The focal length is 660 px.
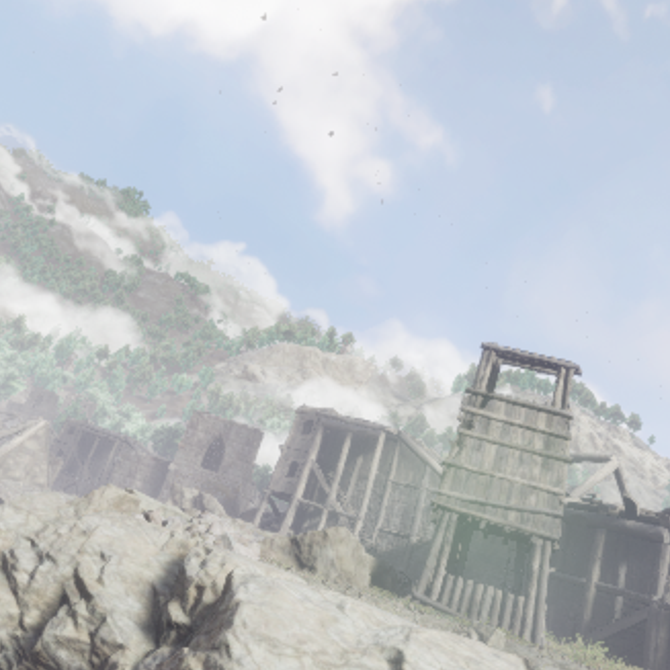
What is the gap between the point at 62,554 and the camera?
50.4ft

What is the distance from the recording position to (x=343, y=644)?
1292 centimetres

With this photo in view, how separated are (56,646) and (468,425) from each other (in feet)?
42.0

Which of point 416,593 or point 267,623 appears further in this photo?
point 416,593

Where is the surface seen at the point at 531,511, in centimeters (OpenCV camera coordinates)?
(589, 521, 1970)

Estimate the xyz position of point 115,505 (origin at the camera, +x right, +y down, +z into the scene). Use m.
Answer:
(-5.56, 4.35, 17.88)

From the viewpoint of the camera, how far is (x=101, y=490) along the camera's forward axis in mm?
17735

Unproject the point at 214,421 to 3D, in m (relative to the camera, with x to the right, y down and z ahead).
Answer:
(-9.84, 7.14, 56.62)

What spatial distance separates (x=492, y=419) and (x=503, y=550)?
10736mm

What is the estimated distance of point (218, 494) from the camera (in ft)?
179

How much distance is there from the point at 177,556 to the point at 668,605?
1619cm

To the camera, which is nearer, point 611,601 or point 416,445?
point 611,601

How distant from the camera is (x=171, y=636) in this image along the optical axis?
13509 mm

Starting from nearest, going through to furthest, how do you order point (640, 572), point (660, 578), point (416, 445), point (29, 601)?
point (29, 601), point (660, 578), point (640, 572), point (416, 445)

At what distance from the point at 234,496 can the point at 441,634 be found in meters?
42.4

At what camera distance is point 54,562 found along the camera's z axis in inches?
601

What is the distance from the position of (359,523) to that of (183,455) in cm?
2138

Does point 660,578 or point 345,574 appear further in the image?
point 660,578

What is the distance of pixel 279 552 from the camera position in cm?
1969

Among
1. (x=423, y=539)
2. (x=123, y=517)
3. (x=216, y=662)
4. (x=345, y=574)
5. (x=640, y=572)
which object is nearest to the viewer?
(x=216, y=662)

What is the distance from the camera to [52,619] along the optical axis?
47.0 feet

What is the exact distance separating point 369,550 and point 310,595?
2588 centimetres

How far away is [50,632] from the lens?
14.0 meters
